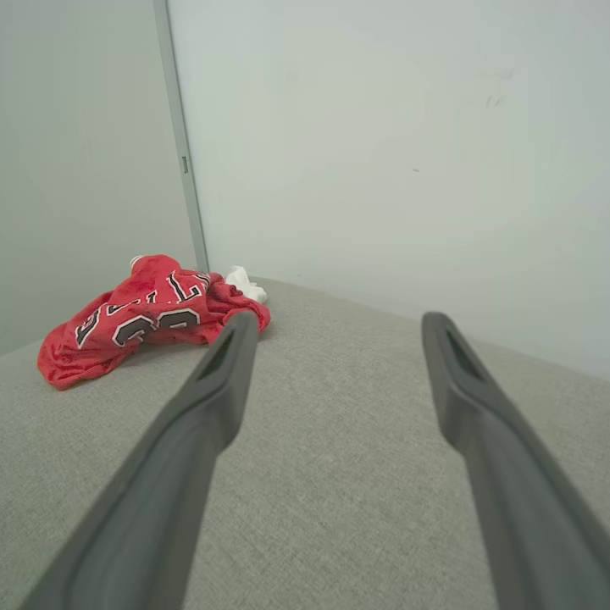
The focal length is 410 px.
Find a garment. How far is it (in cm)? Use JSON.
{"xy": [143, 317], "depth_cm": 40.4}
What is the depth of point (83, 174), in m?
0.809
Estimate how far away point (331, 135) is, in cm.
70.1
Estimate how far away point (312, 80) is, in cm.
69.4
